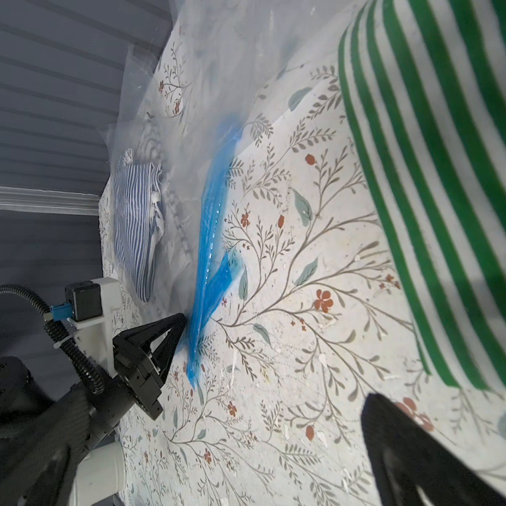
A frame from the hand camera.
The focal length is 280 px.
Input: How far past the fingertips, in the pointing direction, is the green-striped garment at pixel column 492, row 174?
A. 0.020 m
B. 0.031 m
Output: B
Input: In the wrist view, how should the gripper be shifted to sit in line with the green-striped garment at pixel column 492, row 174?
A. 0.086 m left, 0.066 m up
B. 0.086 m left, 0.066 m down
C. 0.086 m right, 0.066 m up
D. 0.086 m right, 0.066 m down
Output: C
